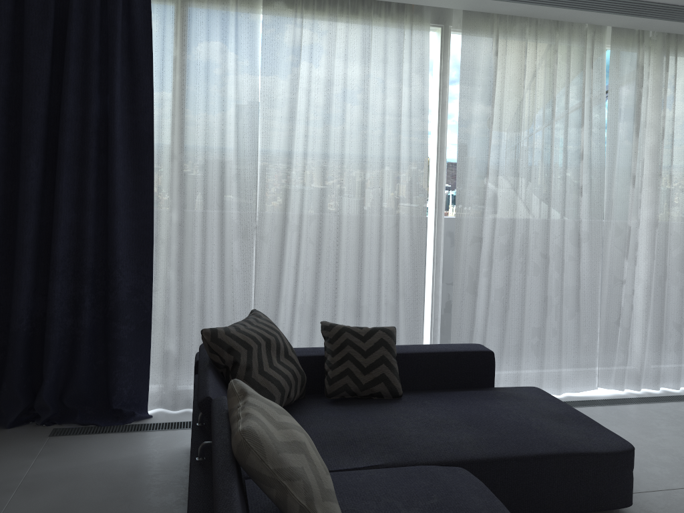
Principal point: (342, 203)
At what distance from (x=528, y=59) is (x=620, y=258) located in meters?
1.54

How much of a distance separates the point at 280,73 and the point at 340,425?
2115 millimetres

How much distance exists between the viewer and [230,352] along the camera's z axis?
2.53 m

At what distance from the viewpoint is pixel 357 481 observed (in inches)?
83.3

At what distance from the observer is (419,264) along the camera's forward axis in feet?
12.7

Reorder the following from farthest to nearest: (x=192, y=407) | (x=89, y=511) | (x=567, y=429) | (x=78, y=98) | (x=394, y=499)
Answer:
1. (x=192, y=407)
2. (x=78, y=98)
3. (x=567, y=429)
4. (x=89, y=511)
5. (x=394, y=499)

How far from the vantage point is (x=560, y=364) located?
4.05 m

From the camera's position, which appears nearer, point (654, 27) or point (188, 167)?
point (188, 167)

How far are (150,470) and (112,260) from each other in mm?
1160

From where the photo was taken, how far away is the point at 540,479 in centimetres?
243

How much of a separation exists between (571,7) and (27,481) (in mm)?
3894

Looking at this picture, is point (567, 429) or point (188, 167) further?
point (188, 167)

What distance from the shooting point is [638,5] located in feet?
11.7

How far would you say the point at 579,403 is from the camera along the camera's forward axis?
3.94m

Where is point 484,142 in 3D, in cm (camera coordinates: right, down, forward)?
(93, -40, 386)

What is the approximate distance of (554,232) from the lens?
4.07 metres

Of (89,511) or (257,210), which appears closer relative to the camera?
(89,511)

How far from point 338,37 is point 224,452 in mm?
2745

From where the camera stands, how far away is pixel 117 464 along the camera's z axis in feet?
9.37

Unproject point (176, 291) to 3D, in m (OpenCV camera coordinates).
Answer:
(-0.99, 0.52, 3.51)

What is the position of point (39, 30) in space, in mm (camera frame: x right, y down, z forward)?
(-1661, -951, 3234)

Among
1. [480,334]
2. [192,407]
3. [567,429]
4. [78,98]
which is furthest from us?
[480,334]

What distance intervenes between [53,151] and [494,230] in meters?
2.75
